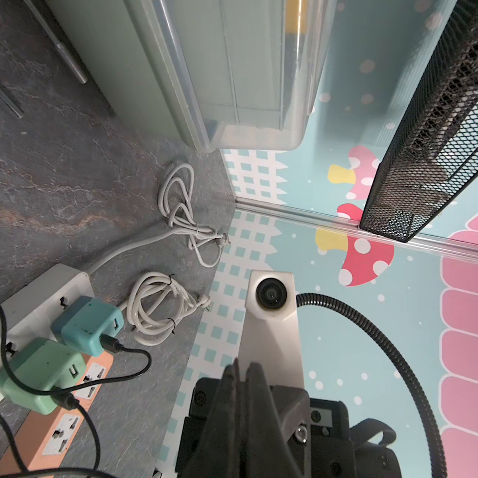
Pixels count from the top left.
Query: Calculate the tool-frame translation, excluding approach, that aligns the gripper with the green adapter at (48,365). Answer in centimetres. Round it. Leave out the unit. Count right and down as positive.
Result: [-15, 9]
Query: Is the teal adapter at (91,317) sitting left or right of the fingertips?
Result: left
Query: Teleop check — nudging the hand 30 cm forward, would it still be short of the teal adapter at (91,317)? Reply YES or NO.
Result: NO.
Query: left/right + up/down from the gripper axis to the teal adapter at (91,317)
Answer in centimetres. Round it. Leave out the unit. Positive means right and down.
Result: [-14, 9]
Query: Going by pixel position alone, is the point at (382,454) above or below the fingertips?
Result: Below.
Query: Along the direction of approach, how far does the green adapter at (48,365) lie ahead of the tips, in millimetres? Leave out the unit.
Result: 78
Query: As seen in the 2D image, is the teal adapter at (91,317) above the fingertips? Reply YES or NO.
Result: YES.
